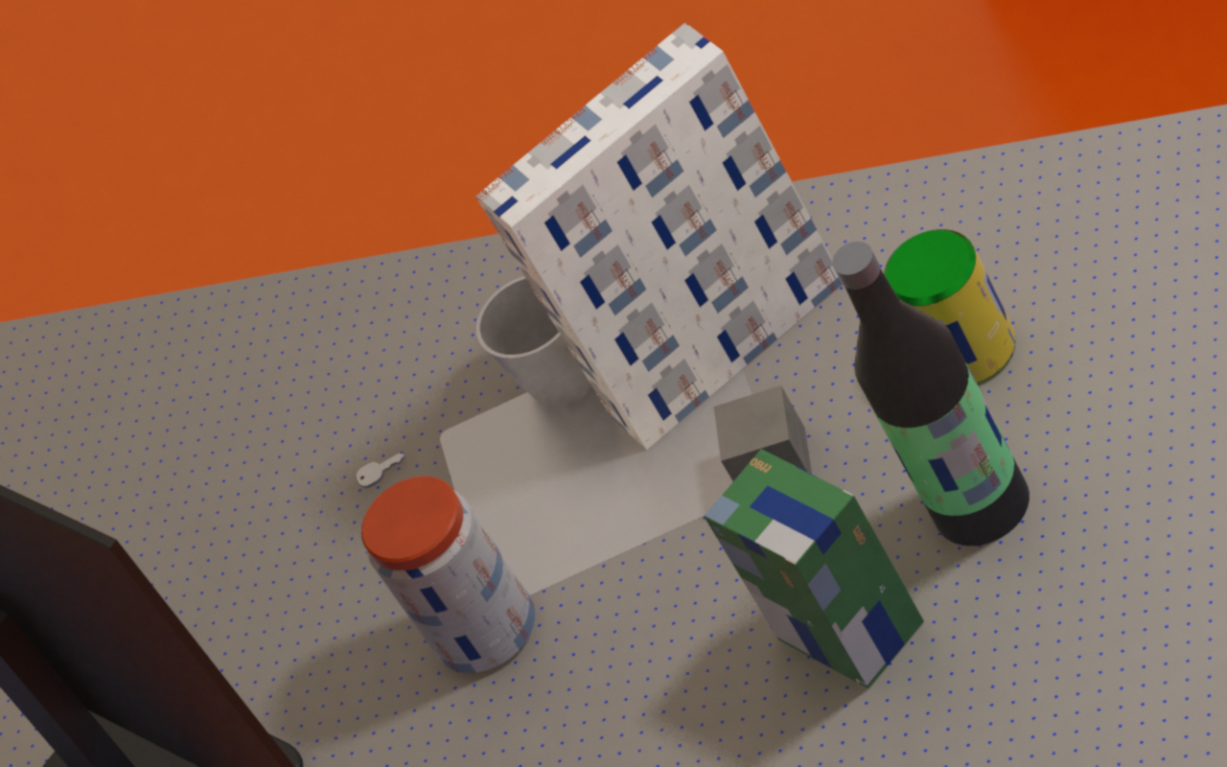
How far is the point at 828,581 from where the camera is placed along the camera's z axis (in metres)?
3.036

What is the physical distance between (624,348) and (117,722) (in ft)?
1.595

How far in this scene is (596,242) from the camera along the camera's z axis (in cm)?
320.1

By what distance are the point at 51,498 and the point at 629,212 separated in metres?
0.649

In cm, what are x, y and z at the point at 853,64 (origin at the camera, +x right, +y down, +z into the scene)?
(27.5, -36.4, 481.8)

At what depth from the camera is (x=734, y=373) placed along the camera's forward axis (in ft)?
11.017

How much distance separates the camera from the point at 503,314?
134.08 inches

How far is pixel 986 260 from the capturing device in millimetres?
3335

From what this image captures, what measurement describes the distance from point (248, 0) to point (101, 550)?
257.5cm

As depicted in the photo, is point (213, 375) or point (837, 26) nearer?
point (213, 375)

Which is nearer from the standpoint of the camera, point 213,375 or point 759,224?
point 759,224

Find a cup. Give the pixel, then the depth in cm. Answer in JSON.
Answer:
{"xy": [530, 345], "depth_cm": 343.1}

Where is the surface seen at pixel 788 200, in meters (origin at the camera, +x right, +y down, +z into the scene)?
(0.137, -0.143, 3.295)

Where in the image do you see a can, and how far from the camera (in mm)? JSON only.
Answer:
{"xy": [954, 296], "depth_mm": 3184}

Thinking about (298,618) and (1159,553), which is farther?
(298,618)

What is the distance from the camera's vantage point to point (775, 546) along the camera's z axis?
3.019 meters

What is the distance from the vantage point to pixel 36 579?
9.720ft

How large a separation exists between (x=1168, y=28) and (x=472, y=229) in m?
0.836

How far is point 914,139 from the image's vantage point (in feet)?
15.451
